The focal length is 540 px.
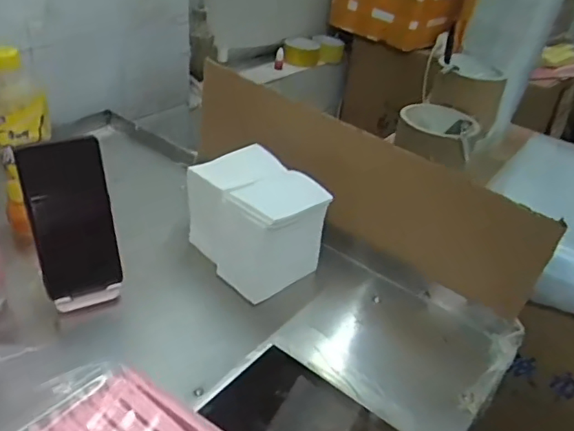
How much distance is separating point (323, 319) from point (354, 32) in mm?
935

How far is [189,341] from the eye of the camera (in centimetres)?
54.8

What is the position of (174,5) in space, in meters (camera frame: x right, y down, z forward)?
(-0.190, -0.354, 0.907)

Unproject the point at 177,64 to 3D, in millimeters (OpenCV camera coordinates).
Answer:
(-199, -275, 979)

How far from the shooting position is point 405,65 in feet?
4.475

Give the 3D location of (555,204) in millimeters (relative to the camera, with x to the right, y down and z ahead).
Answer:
(453, -18, 907)

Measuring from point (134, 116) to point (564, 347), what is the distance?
0.760m

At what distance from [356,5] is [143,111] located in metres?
0.619

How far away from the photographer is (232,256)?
1.948ft

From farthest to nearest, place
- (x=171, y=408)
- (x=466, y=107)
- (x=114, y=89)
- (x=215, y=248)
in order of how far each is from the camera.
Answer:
1. (x=114, y=89)
2. (x=466, y=107)
3. (x=215, y=248)
4. (x=171, y=408)

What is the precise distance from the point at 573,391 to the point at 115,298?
22.15 inches

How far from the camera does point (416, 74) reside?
134.9 cm

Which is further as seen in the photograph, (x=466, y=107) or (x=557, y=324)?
(x=466, y=107)

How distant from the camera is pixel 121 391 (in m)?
0.402

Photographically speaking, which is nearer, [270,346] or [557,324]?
[270,346]

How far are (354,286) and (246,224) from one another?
0.179 metres

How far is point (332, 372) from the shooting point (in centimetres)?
52.8

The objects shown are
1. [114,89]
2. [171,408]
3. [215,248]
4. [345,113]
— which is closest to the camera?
[171,408]

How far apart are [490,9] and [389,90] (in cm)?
72.1

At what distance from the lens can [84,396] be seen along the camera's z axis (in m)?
0.392

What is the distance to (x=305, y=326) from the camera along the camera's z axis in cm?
58.2

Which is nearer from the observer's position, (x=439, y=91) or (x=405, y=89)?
(x=439, y=91)

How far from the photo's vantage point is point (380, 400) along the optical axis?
0.502 meters
